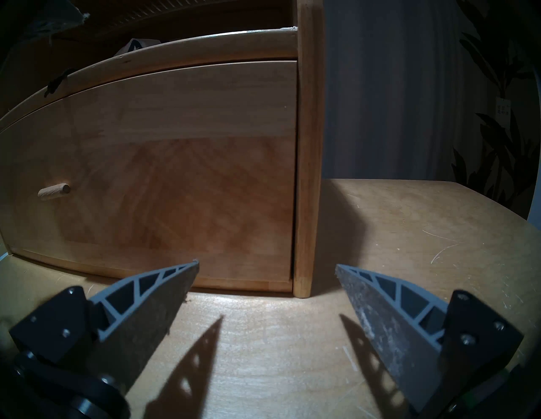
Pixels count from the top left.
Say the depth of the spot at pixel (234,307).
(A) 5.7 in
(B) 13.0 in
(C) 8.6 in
A
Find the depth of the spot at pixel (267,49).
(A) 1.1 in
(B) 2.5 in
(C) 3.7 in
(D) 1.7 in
C
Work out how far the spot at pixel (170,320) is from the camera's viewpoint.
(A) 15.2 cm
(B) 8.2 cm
B
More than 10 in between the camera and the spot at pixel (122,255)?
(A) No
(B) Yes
A
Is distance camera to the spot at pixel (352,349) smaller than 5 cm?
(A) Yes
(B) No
B
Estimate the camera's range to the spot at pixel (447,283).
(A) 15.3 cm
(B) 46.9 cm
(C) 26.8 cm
A
